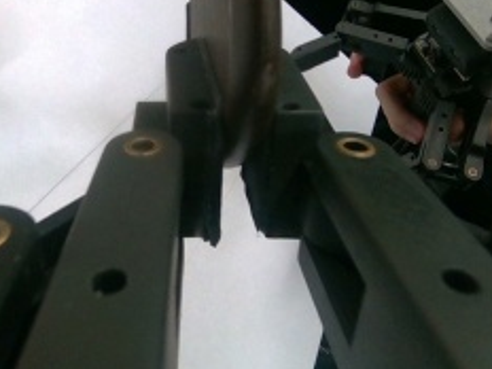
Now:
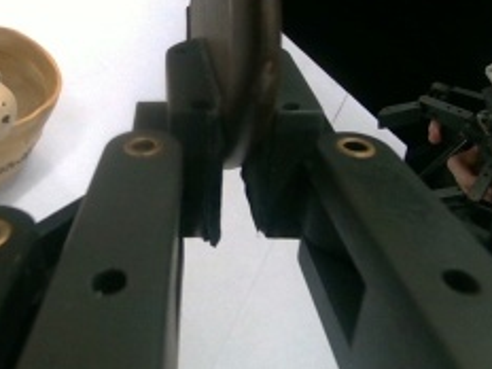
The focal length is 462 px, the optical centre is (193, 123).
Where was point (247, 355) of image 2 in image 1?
[210, 281]
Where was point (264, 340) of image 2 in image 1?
[229, 267]
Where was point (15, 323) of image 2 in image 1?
on the gripper
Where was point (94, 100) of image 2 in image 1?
[38, 13]
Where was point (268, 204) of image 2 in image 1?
on the gripper
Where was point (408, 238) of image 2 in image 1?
on the gripper
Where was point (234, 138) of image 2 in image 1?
on the gripper
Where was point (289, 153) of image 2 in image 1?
on the gripper
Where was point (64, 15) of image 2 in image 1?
out of view
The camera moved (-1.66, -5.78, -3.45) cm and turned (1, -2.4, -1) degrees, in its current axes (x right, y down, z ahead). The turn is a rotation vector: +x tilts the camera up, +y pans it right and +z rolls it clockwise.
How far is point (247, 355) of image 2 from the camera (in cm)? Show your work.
In image 1: (210, 281)
Lens distortion: small
Without the rotation = (210, 281) rotated by (-1, 2.4, 1) degrees = (227, 291)
Disparity in y = 291 - 355 = -64 px
Pixels from centre = 291 - 123 = 168 px
Depth = (focal length * move down - pixels from centre * move ahead) / disparity = (462 * (-5.78) - 168 * (-3.45)) / (-64) = (-2670.36 - (-579.6)) / (-64) = -2090.76 / (-64) = 32.7 cm
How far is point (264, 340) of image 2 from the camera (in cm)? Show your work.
In image 1: (229, 267)
Lens distortion: small
Without the rotation = (229, 267) rotated by (-1, 2.4, 1) degrees = (246, 277)
Disparity in y = 277 - 340 = -63 px
Pixels from centre = 277 - 123 = 154 px
Depth = (focal length * move down - pixels from centre * move ahead) / disparity = (462 * (-5.78) - 154 * (-3.45)) / (-63) = (-2670.36 - (-531.3)) / (-63) = -2139.06 / (-63) = 34.0 cm
